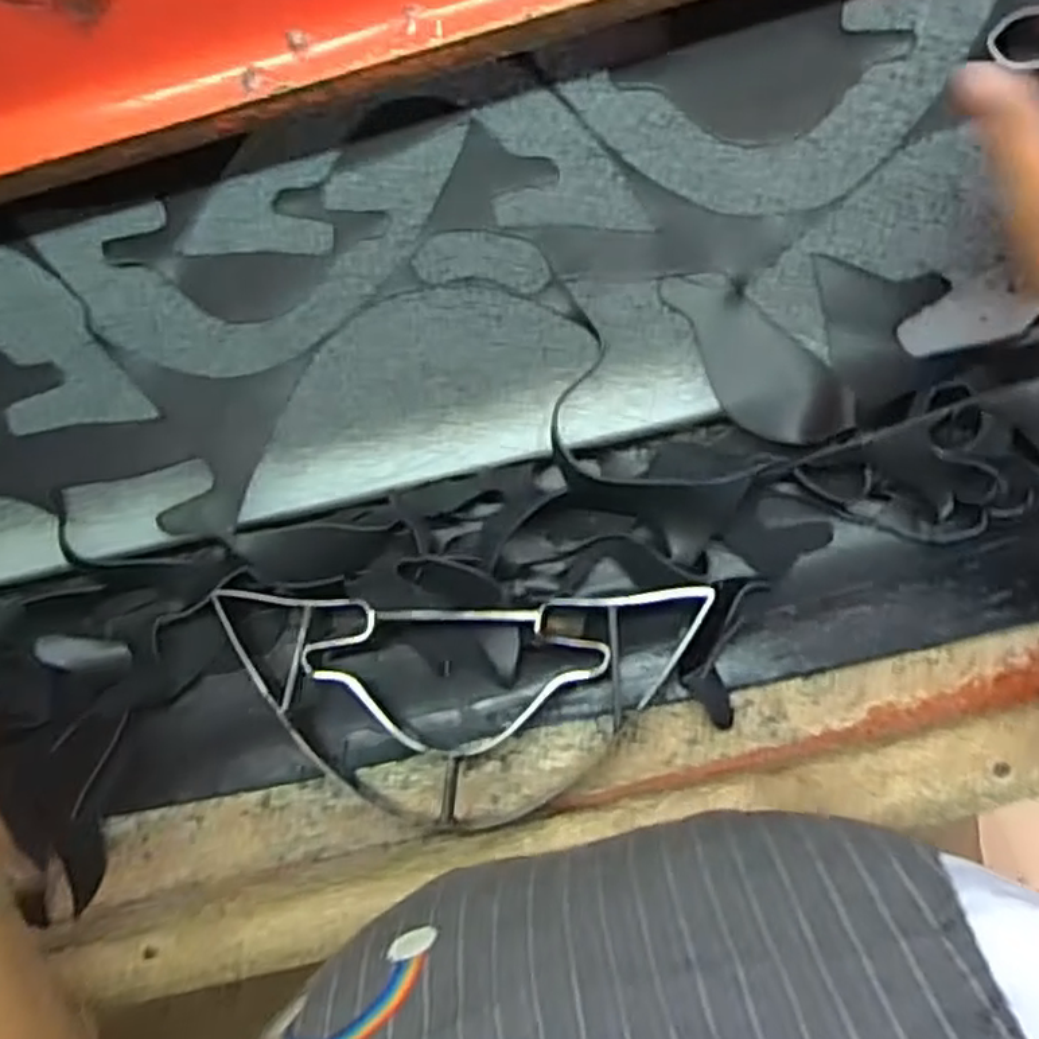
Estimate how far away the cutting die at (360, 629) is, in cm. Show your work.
Opposite edges: (210, 607), (713, 607)
Real span ≈ 27.0 cm
Span in the image = 713 - 210 = 503 px
Focal length ≈ 900 px
Depth = focal length · real span / span in the image = 900 · 27.0 / 503 = 48.3 cm
